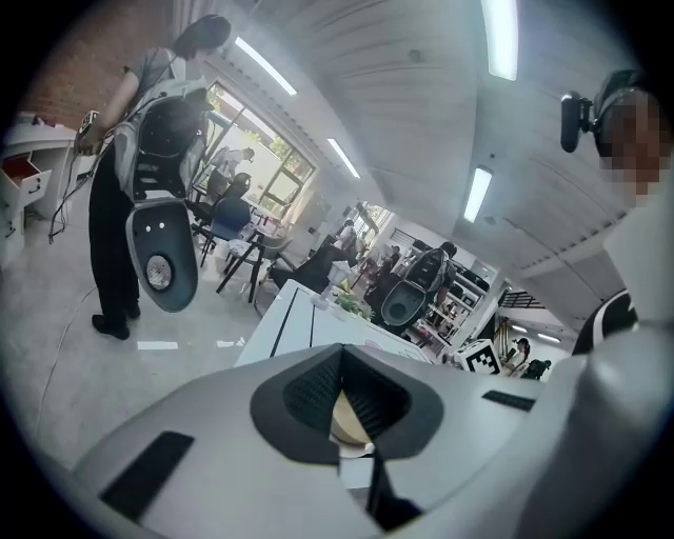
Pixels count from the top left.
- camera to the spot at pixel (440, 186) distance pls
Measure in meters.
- Roughly 2.34m.
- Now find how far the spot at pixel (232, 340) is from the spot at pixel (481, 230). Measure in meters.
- Roughly 4.09m.
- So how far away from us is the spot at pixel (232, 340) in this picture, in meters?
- 1.04m, roughly.
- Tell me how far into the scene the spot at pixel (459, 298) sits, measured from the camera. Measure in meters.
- It's 2.80m away.
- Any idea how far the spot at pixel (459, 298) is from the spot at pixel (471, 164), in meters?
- Around 2.48m, point to point.
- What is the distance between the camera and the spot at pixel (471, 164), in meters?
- Maybe 1.45m.
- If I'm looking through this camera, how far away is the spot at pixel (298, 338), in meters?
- Maybe 0.35m.
